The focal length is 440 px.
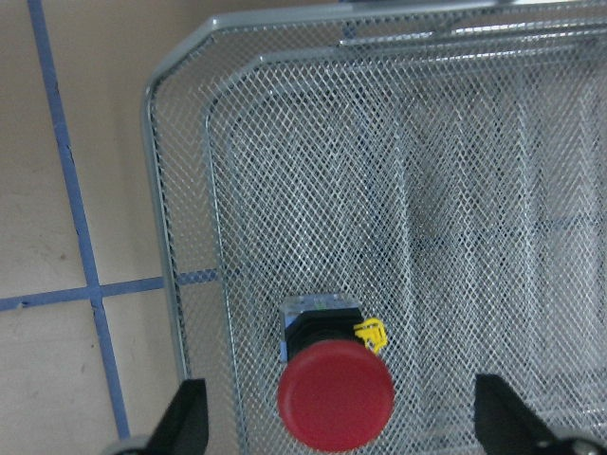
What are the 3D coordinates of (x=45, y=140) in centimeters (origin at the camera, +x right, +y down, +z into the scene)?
(-19.5, -6.5, 32.9)

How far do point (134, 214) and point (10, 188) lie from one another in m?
0.092

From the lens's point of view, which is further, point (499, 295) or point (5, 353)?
point (5, 353)

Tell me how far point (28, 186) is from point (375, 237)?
0.854 feet

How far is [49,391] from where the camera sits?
0.351m

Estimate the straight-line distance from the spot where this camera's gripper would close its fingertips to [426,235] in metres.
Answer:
0.152

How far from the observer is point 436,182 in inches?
11.14

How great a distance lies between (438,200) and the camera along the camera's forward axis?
0.933 ft

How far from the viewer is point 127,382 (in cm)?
35.5

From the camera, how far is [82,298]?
0.345 metres

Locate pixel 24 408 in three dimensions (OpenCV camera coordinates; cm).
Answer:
(-22.5, 14.4, 35.0)

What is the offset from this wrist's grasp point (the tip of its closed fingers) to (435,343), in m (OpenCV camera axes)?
(0.073, 0.018, 0.126)

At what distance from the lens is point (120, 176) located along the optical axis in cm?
33.6

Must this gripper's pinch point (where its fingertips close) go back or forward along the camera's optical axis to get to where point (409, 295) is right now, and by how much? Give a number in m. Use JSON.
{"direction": "forward", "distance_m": 0.126}

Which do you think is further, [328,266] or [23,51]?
[23,51]

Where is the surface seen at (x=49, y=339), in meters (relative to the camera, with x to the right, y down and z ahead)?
(-0.201, 0.088, 0.346)

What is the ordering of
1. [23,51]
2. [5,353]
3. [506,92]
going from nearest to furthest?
[506,92], [23,51], [5,353]

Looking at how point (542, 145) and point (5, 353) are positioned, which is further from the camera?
point (5, 353)

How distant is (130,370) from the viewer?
0.354 metres

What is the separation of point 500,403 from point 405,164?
18.0cm

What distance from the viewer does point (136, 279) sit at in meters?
0.346

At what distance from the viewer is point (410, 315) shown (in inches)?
11.25

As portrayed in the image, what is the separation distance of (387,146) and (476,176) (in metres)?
0.061

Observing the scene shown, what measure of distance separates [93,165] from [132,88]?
0.065m

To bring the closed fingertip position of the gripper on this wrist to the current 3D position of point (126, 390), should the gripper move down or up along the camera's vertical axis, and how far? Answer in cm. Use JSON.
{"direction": "down", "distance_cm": 7.3}

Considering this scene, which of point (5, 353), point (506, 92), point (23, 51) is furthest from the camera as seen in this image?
point (5, 353)

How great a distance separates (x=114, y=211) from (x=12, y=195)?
7.5 centimetres
